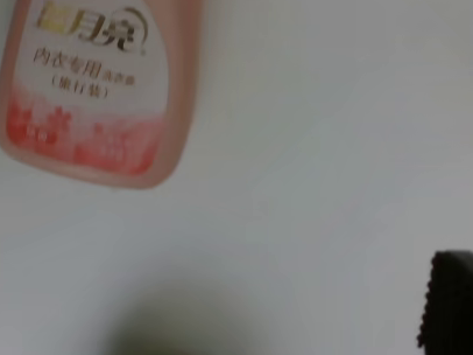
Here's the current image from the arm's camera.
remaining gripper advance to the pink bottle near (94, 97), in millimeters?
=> Approximately 60 millimeters.
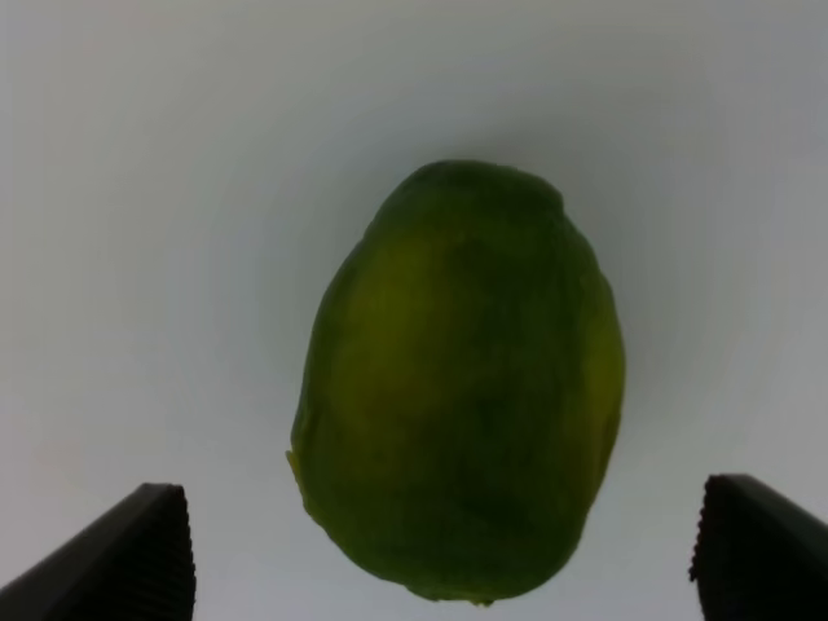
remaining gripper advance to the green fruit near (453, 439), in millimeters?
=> Approximately 12 millimeters.
